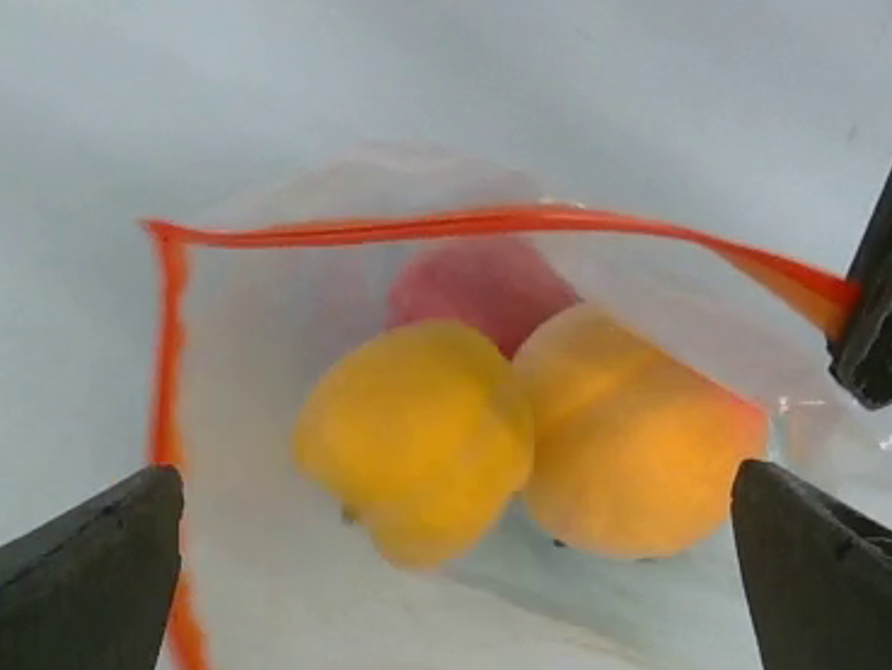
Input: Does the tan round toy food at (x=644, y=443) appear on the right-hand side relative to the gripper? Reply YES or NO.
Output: YES
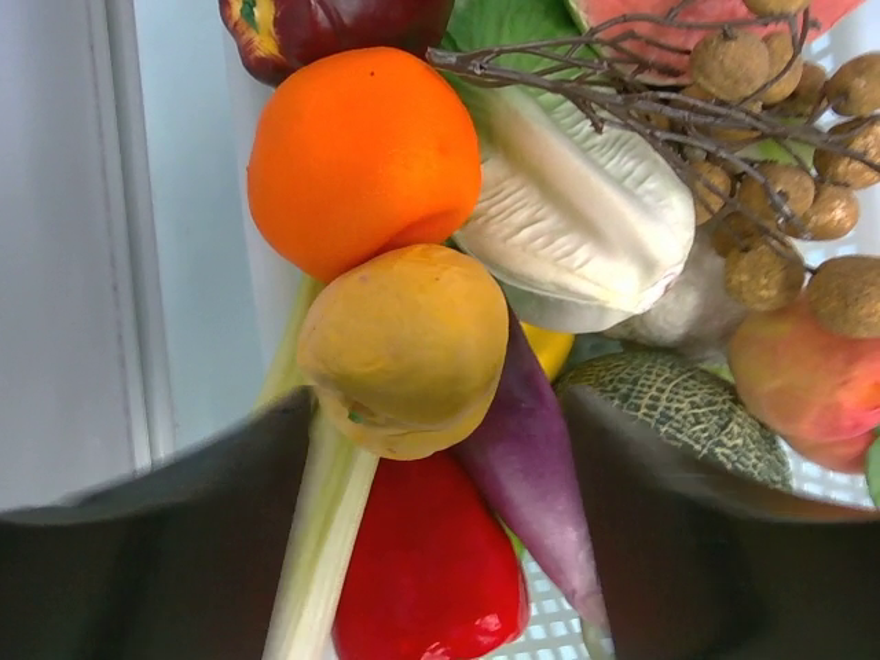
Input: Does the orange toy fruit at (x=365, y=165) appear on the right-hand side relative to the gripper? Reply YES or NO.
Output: NO
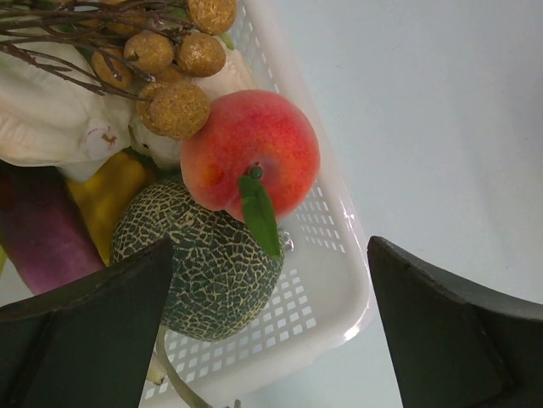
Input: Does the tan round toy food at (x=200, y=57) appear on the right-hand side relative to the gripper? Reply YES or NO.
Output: NO
